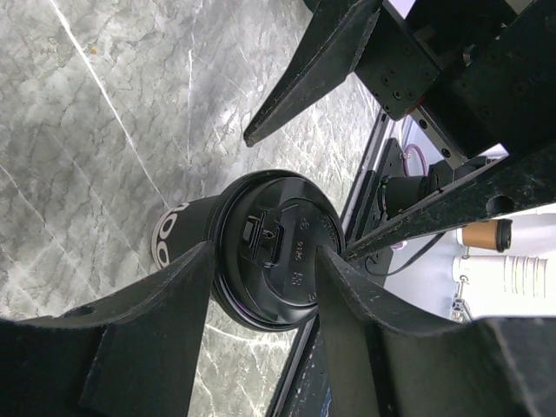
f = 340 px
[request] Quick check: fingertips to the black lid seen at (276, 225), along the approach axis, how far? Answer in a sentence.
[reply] The approach depth from the fingertips to the black lid seen at (276, 225) is about 0.019m.
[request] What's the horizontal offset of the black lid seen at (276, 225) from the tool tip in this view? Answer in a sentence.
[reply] The side-to-side move that centers the gripper on the black lid seen at (276, 225) is 0.006m right.
